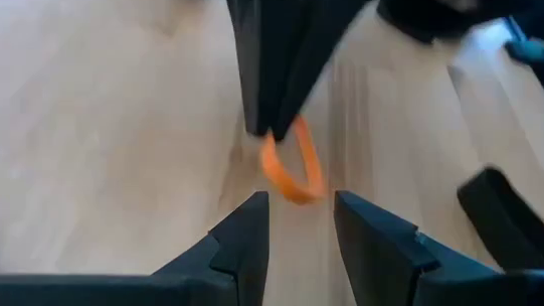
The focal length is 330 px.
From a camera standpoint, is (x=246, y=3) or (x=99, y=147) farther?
(x=99, y=147)

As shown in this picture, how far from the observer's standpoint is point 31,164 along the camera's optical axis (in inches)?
4.78

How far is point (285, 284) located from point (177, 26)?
0.154 m

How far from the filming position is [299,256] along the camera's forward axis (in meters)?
0.127

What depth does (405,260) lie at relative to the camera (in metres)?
0.062

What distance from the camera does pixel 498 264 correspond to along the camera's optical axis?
0.486 feet

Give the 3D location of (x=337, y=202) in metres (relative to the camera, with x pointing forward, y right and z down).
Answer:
(0.102, 0.020, 0.015)

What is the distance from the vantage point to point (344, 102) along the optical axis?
0.619 ft

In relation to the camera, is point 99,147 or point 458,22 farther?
point 458,22

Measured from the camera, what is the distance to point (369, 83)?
206 mm

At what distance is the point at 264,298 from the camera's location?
11.5 cm

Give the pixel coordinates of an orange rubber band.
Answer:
[291,170]

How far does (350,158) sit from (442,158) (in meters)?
0.059

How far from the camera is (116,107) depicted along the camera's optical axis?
0.480ft

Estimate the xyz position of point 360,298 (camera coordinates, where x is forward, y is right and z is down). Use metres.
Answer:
(0.084, 0.023, 0.038)

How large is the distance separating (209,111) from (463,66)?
20.4 centimetres

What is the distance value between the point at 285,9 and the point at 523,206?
0.455 ft

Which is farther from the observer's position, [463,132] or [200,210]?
[463,132]
